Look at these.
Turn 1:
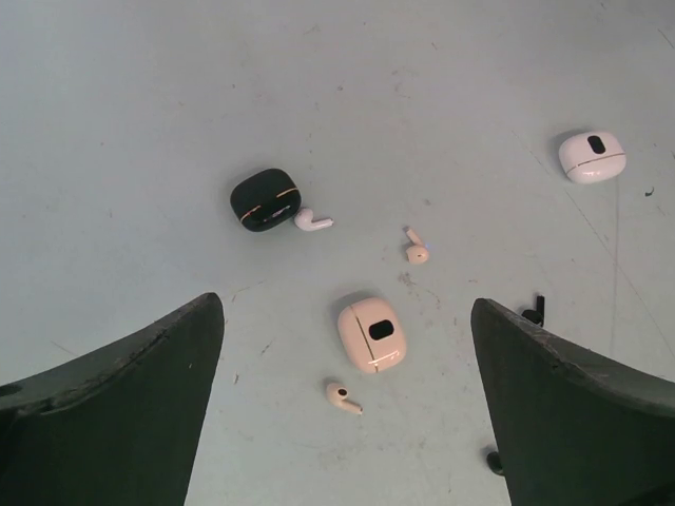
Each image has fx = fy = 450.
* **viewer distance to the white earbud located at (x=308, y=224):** 374 millimetres
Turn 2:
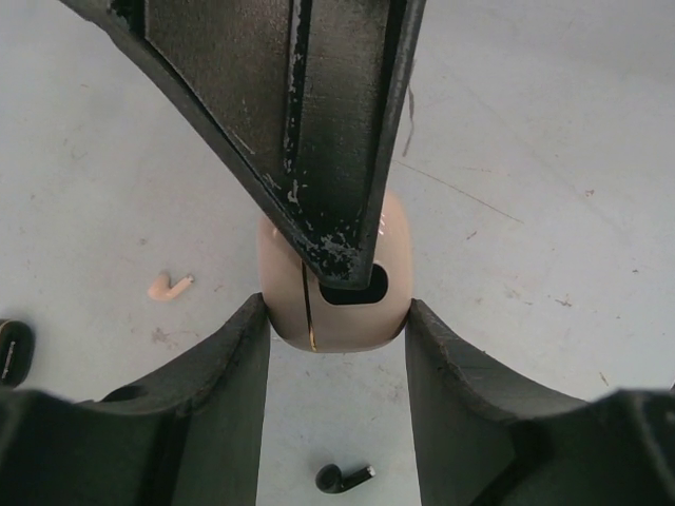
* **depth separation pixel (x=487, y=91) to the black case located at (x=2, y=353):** 74 millimetres
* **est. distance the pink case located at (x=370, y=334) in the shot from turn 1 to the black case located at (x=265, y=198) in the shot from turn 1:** 134 millimetres
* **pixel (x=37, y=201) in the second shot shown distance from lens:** 385 millimetres
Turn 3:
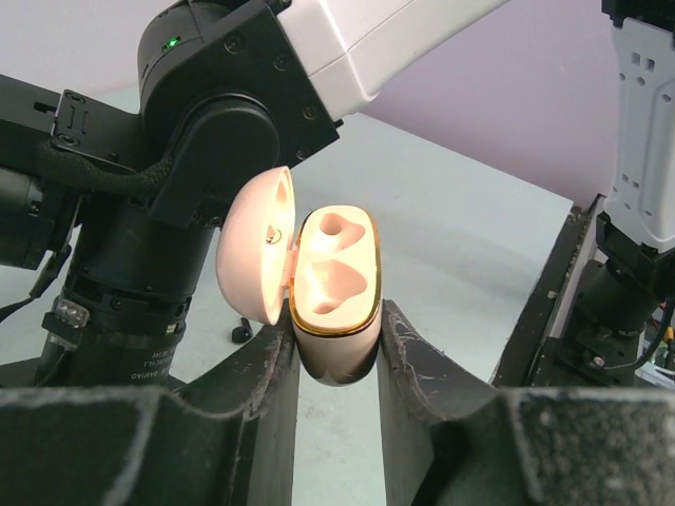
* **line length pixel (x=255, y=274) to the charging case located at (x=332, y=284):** 21 millimetres
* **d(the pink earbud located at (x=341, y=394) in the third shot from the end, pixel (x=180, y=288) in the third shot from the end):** 151 millimetres
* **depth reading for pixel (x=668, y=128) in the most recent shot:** 280 millimetres
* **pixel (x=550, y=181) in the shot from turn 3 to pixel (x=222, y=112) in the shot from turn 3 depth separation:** 590 millimetres
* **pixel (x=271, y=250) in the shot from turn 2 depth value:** 128 millimetres
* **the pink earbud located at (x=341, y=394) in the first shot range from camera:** 339 millimetres
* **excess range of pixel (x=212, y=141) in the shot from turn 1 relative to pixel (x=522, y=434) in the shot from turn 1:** 298 millimetres
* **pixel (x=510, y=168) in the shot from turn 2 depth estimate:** 246 millimetres
